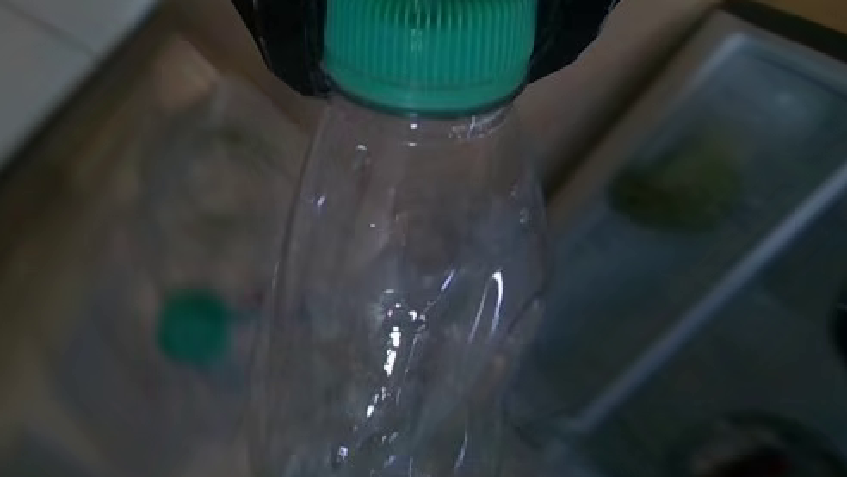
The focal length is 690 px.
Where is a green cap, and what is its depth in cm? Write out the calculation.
Position in the image: (432, 9)
Edges: (327, 14), (534, 27)
Apparent size = sqrt((534 - 327)**2 + (27 - 14)**2) = 207 px
Physical size ~ 2.5 cm
Distance from the camera = focal length * physical size / apparent size = 690 * 2.5 / 207 = 8.3 cm
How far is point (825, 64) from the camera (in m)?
0.601
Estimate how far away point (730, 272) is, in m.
0.619
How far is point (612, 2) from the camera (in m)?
0.088
